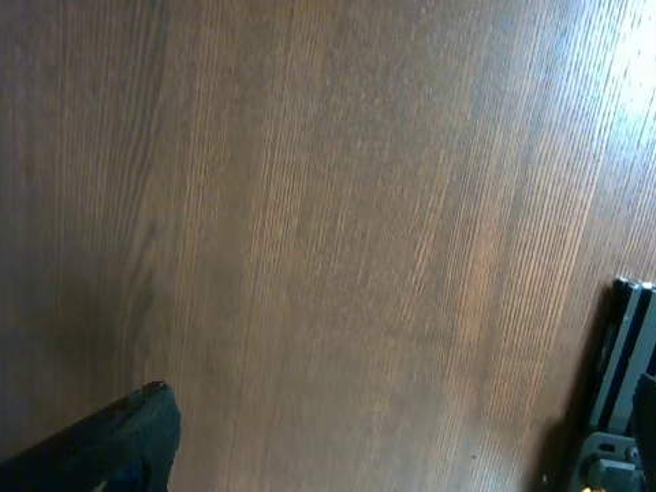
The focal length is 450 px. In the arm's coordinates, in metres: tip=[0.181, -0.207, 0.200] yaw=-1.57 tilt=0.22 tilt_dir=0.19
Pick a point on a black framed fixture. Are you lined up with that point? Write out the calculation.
Black framed fixture: at (652, 356)
Spot straight below the gripper: (403, 231)
Gap right in the image ≈ 0.170 m
Gap up in the image ≈ -0.079 m
Image right, in the arm's axes = (cos(yaw), sin(yaw)) = (cos(-1.57), sin(-1.57)) = (0.001, -1.000)
Image up, in the arm's axes = (-sin(yaw), cos(yaw)) = (1.000, 0.001)
Move = gap right * image right + gap up * image up = 0.170 * (0.001, -1.000) + (-0.079) * (1.000, 0.001) = (-0.079, -0.170) m
Target = tip + move = (0.181, -0.207) + (-0.079, -0.170) = (0.102, -0.377) m
Distance to move = sqrt((-0.079)^2 + (-0.170)^2) = 0.187 m
Lined up (within 0.02 m)? 0.187 >= 0.02, so no
